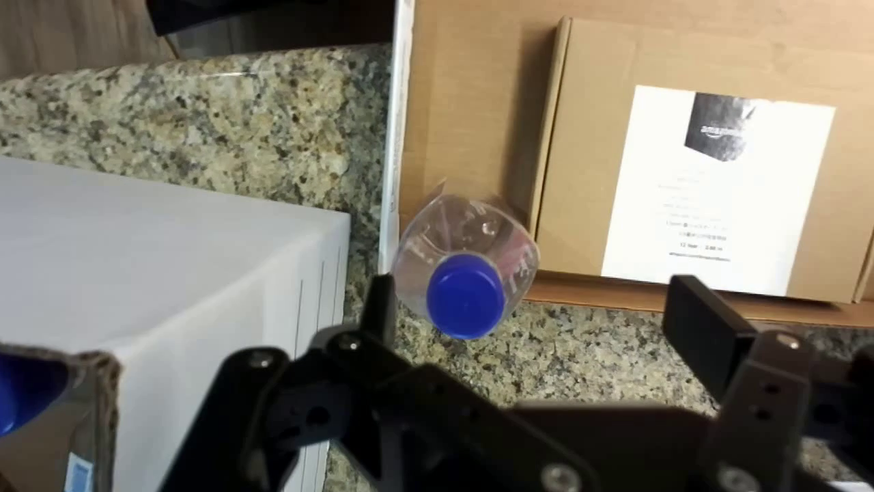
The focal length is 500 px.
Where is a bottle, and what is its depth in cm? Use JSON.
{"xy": [466, 293], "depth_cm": 18.9}
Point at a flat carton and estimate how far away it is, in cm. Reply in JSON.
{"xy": [717, 198], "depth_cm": 33.1}
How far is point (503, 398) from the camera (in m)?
0.40
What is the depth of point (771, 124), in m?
0.32
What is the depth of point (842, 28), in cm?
33.2
